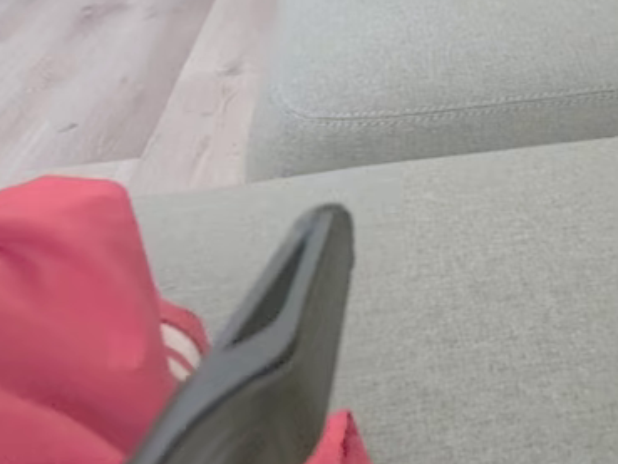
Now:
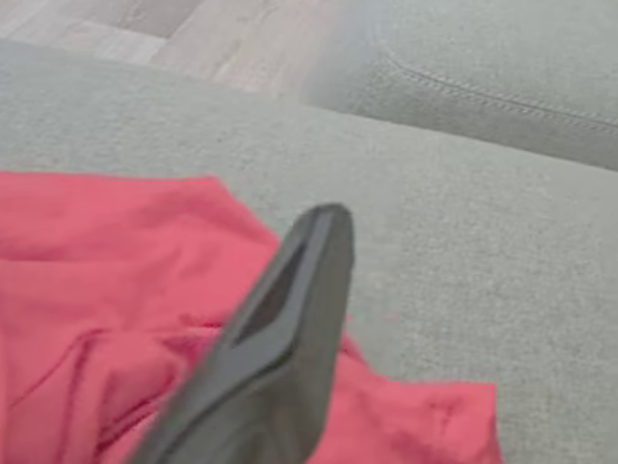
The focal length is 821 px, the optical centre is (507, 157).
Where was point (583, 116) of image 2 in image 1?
[493, 103]
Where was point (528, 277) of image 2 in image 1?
[406, 285]
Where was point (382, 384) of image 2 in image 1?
hidden
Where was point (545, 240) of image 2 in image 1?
[427, 243]
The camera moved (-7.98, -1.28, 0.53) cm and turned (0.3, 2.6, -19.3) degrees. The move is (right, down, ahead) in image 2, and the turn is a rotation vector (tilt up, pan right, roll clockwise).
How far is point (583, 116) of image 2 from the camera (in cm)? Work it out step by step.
Match in image 1: (493, 103)
Lens distortion: small
With the camera's turn undone = (493, 103) rotated by (-0.3, -2.6, 19.3) degrees = (474, 99)
Shift in x = 474 - 583 = -109 px
Pixels from centre = 474 - 507 = -33 px
Depth = (focal length * move right - pixels from centre * move ahead) / shift = (821 * (-7.98) - (-33) * 0.53) / (-109) = (-6551.58 - (-17.49)) / (-109) = -6534.09 / (-109) = 59.9 cm
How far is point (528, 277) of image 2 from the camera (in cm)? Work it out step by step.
Match in image 1: (406, 285)
Lens distortion: small
With the camera's turn undone = (406, 285) rotated by (-0.3, -2.6, 19.3) degrees = (331, 243)
Shift in x = 331 - 528 = -197 px
Pixels from centre = 331 - 507 = -176 px
Depth = (focal length * move right - pixels from centre * move ahead) / shift = (821 * (-7.98) - (-176) * 0.53) / (-197) = (-6551.58 - (-93.28)) / (-197) = -6458.3 / (-197) = 32.8 cm
